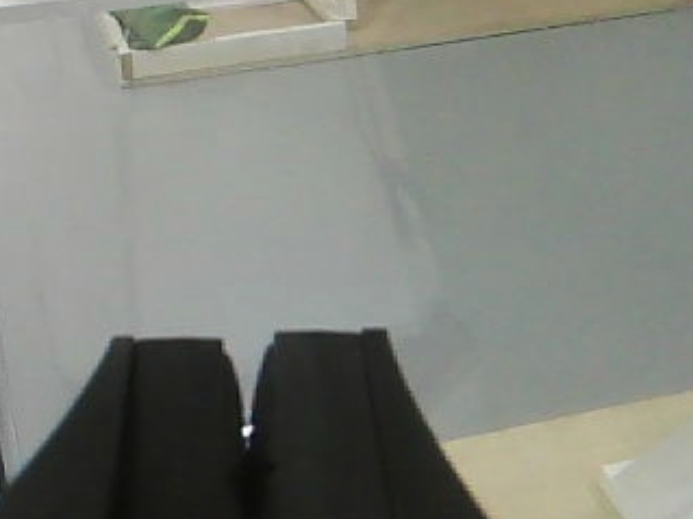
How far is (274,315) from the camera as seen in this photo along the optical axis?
628 mm

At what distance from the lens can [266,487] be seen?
0.301 ft

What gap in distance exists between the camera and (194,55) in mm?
519

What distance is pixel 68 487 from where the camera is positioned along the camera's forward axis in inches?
3.47

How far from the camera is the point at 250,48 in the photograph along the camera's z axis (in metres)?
0.524

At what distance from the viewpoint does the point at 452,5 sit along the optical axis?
541 mm

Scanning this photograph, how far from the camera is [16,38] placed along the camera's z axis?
486 mm

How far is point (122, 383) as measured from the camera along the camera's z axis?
0.344ft

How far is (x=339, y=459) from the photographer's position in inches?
3.73
